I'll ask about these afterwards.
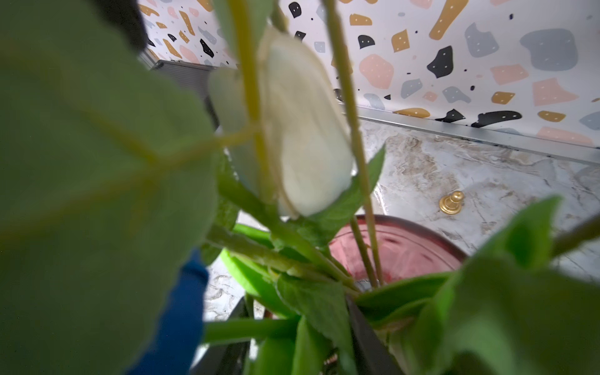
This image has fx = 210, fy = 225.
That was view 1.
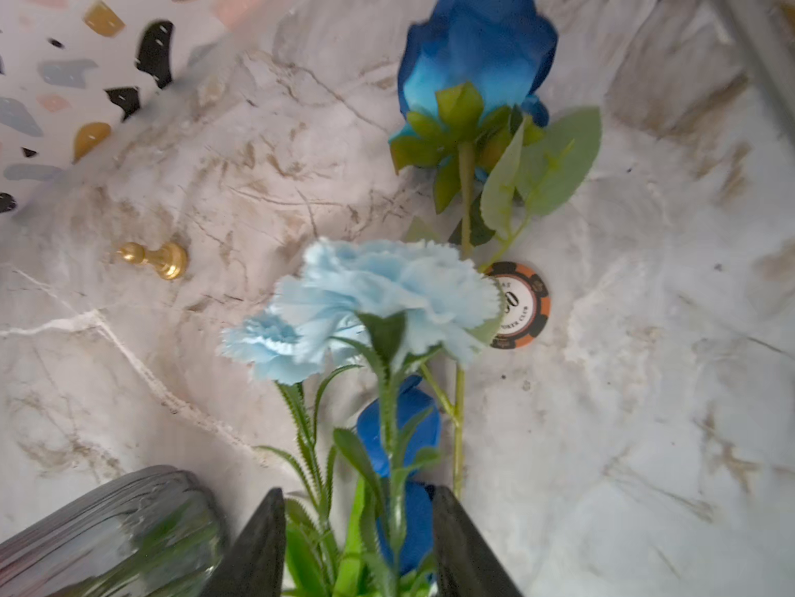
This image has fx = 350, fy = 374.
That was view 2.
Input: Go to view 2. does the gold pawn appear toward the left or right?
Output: left
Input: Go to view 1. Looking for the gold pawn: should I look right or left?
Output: right
